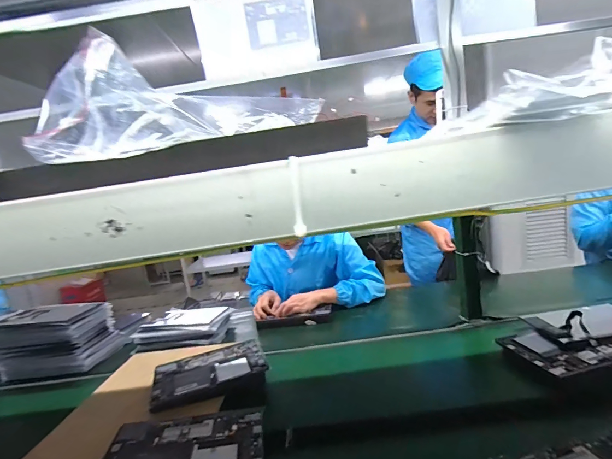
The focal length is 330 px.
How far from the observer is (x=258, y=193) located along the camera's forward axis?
8.35 inches

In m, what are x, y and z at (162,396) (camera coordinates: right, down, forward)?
(-0.308, 0.358, 0.703)

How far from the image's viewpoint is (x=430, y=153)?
0.209m

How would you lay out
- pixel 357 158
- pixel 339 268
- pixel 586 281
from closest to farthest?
pixel 357 158
pixel 339 268
pixel 586 281

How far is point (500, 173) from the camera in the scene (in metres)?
0.212

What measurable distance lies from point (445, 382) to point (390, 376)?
0.512 ft

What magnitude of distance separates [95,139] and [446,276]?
4.556 feet

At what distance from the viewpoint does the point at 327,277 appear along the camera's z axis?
4.088 feet

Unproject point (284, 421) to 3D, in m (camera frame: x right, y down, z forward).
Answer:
(-0.049, 0.449, 0.768)

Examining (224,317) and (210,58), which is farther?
(224,317)

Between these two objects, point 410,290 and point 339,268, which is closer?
point 339,268

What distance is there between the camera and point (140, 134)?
0.864 ft

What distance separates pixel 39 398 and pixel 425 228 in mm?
1449

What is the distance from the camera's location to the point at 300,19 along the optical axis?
0.831 metres

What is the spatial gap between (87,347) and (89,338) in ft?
0.088

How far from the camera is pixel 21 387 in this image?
3.235ft

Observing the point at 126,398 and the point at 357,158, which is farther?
the point at 126,398

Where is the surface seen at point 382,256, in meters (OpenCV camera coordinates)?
(0.675, 0.235, 2.911)

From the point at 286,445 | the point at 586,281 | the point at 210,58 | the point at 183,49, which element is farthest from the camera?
the point at 183,49

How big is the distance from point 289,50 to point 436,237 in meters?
0.903

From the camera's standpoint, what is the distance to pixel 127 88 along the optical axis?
266 mm

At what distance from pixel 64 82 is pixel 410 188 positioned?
32.3cm

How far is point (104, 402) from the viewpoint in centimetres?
73.9
